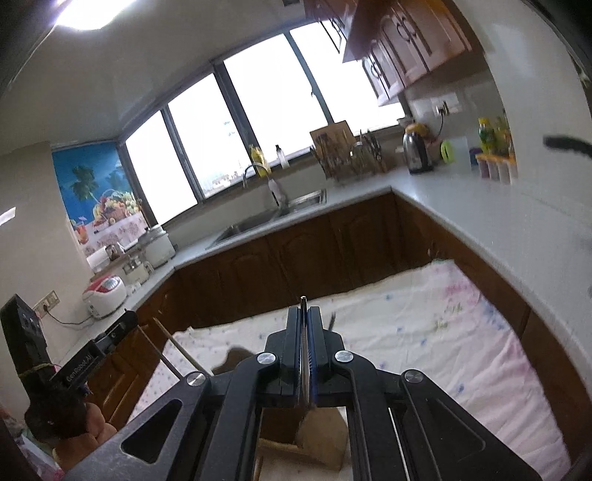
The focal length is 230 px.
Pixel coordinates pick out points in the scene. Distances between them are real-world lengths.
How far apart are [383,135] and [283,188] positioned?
86.3 cm

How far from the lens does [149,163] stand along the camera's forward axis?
5.963 ft

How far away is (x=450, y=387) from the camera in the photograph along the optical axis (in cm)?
21.8

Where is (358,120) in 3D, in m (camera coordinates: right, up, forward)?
(0.463, 1.062, 1.553)

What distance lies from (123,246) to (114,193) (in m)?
0.555

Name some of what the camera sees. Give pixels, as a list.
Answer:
- thin chopstick (305,392)

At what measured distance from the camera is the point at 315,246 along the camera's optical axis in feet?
4.052

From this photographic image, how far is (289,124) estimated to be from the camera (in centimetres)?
162.4

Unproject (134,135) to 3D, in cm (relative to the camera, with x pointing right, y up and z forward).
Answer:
(-175.8, 125.2, 168.3)

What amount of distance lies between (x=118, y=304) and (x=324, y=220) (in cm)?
134.4

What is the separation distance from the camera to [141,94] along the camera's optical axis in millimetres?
1240

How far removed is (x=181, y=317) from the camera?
131.2 centimetres

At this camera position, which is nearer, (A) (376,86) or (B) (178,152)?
(A) (376,86)

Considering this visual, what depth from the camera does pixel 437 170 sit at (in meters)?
0.971

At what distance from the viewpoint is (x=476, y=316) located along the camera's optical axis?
11.38 inches

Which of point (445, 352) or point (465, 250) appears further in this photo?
point (465, 250)

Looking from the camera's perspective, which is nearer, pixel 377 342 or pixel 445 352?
pixel 445 352

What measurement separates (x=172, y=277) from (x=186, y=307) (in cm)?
22.3
